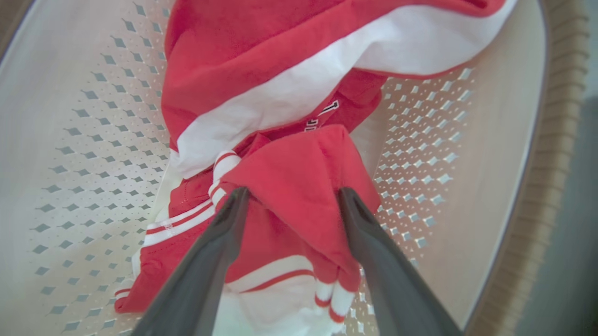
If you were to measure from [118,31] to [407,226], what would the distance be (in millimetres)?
231

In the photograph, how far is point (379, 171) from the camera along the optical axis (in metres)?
0.19

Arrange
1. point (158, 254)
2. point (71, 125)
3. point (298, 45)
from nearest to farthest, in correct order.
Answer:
point (298, 45) < point (71, 125) < point (158, 254)

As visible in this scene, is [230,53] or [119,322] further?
[119,322]

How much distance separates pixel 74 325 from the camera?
0.14 metres

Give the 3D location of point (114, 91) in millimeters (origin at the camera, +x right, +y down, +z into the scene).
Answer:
(-141, -67, 166)

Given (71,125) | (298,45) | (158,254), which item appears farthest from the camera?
(158,254)

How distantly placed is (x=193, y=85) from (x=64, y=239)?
0.15 meters

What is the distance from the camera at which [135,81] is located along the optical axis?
178 mm

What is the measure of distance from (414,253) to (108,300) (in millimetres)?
222

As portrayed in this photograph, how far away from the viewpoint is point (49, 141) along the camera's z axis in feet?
0.45

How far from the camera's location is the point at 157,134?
0.726 feet

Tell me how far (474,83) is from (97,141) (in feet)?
0.83

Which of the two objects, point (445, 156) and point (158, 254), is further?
point (158, 254)

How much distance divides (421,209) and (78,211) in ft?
0.81

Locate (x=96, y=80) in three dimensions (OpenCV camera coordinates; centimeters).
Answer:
(-14.2, -6.9, 15.1)

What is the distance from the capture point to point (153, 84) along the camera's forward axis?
0.19m

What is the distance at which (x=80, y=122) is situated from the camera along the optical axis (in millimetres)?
153

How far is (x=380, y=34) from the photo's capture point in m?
0.11

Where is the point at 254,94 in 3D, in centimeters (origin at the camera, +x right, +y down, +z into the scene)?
(-2.7, -5.2, 13.8)

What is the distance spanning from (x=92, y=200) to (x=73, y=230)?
2.5cm

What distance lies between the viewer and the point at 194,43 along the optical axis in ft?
0.46

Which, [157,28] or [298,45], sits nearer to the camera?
[298,45]
